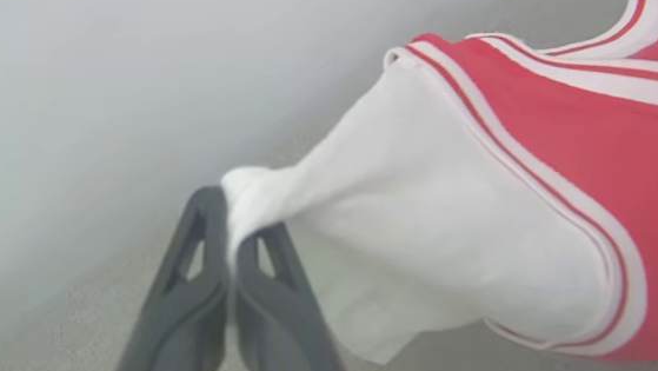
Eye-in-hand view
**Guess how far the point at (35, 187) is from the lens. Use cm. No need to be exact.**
about 55 cm

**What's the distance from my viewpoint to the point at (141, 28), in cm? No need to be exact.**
about 53 cm

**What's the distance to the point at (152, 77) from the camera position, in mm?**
about 569 mm

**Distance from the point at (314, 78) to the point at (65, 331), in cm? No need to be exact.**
about 42 cm

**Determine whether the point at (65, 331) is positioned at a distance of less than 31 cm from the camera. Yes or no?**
no

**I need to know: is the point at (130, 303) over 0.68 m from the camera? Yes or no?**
no

